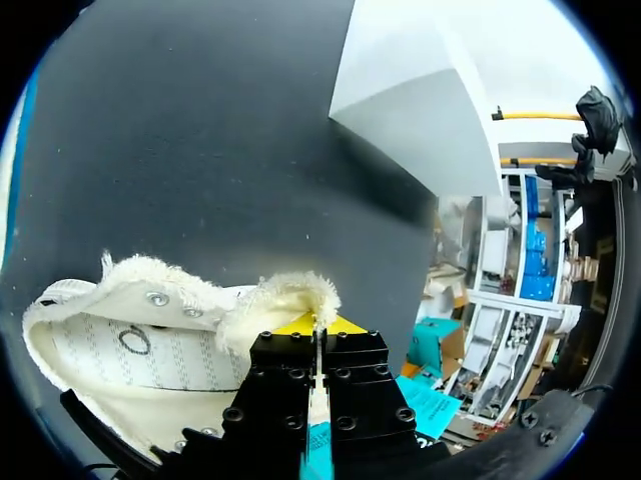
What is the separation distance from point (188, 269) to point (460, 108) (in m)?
0.259

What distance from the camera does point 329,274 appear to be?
0.218m

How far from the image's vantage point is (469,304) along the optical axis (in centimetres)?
151.4

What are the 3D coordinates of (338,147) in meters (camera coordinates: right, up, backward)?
(0.018, 0.097, -0.212)

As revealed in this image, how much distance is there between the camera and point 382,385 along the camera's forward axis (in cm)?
6.3

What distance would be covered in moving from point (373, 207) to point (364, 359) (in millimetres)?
202

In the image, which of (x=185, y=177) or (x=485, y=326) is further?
(x=485, y=326)

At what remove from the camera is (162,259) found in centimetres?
12.1

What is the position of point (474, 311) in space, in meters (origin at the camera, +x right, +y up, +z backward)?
(1.370, -0.663, -1.451)

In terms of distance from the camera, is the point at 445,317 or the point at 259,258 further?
the point at 445,317

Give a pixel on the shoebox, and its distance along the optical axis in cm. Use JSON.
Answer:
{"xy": [421, 111], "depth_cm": 15.5}

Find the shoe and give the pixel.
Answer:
(131,345)

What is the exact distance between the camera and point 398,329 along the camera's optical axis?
322mm

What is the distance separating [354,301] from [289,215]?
0.433 feet

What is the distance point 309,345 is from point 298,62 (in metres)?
0.254

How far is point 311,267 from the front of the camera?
20.4 cm

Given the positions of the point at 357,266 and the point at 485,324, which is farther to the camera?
the point at 485,324

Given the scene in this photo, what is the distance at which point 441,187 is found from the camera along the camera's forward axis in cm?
32.4

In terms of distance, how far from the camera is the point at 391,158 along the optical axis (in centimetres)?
27.1
